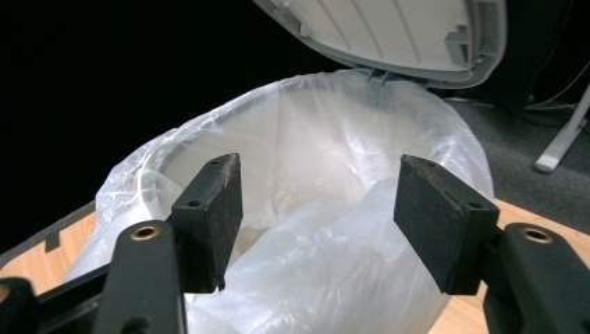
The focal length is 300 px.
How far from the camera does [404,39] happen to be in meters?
0.200

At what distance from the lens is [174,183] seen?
0.220 metres

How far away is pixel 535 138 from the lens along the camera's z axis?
146.2 cm

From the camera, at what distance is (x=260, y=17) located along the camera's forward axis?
4.783 feet

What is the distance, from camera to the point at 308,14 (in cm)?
24.5

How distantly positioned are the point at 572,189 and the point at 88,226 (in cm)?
161.9

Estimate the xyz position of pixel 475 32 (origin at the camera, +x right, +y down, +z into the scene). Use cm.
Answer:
(8.6, -6.4, 14.3)

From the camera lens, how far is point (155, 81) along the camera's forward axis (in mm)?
1345

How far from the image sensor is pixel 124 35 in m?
1.202

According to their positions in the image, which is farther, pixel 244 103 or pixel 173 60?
pixel 173 60

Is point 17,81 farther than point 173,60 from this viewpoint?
No

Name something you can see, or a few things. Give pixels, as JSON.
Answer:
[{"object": "translucent plastic bag", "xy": [327, 277]}]

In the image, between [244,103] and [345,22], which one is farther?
[244,103]

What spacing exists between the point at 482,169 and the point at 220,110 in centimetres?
20.2

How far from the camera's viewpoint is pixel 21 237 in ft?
4.664

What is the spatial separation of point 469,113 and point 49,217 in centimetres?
223.9

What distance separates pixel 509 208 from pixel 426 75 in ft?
1.072

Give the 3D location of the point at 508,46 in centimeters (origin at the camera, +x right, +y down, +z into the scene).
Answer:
(99.1, -55.6, 138.7)
